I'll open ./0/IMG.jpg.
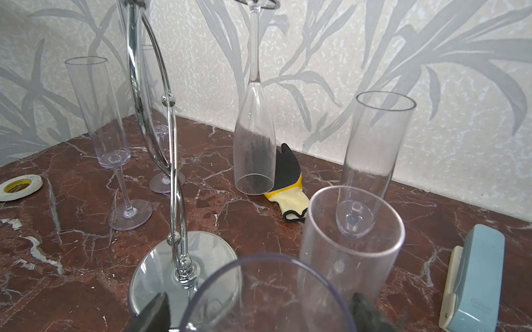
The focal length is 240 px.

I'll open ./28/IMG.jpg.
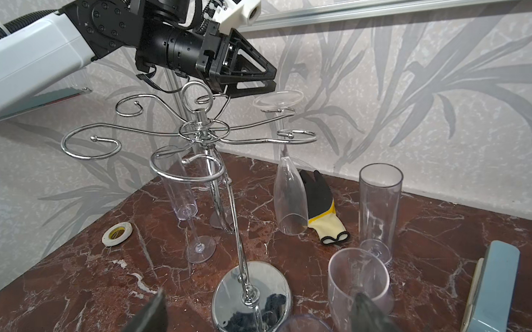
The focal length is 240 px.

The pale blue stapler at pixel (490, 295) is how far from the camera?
353 millimeters
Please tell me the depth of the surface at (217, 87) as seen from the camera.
347 millimeters
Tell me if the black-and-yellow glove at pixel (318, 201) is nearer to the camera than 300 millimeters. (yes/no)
No
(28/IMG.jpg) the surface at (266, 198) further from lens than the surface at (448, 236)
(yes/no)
Yes
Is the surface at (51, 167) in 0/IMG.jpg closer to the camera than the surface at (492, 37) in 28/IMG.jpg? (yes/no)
No
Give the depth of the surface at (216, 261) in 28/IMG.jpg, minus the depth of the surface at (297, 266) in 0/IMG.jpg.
435 millimeters
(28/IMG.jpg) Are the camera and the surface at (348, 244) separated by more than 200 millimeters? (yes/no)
Yes
